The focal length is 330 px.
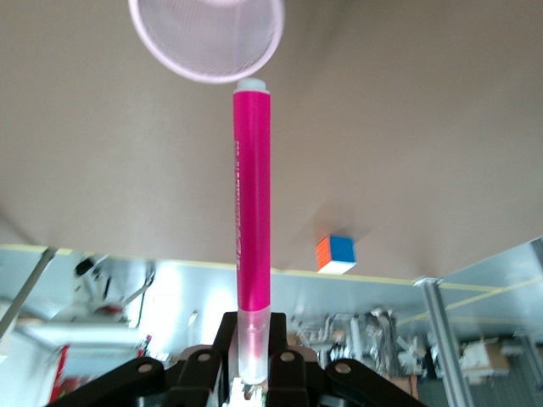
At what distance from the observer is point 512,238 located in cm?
74.2

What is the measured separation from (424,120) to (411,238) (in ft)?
1.250

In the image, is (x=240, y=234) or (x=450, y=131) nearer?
(x=240, y=234)

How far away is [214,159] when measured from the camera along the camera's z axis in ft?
1.504

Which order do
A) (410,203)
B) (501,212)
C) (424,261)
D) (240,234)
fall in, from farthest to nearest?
1. (424,261)
2. (501,212)
3. (410,203)
4. (240,234)

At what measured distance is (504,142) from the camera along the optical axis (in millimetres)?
448

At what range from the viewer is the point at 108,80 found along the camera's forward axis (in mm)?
339

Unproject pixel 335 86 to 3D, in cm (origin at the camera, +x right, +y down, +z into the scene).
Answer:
(6.7, -13.2, 35.6)

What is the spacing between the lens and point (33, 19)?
28.4 centimetres

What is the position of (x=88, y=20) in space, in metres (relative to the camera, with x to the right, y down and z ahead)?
(-0.163, -0.164, 0.286)

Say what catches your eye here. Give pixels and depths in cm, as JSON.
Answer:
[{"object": "pink marker", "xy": [252, 213], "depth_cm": 12.5}]

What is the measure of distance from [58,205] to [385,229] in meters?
0.606

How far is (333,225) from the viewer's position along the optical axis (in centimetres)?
65.0

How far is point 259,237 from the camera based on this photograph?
12.8 centimetres

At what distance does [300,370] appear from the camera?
109mm

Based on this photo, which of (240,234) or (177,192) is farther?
(177,192)

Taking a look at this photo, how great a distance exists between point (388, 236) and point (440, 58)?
1.452 feet

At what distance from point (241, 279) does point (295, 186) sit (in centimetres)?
39.6
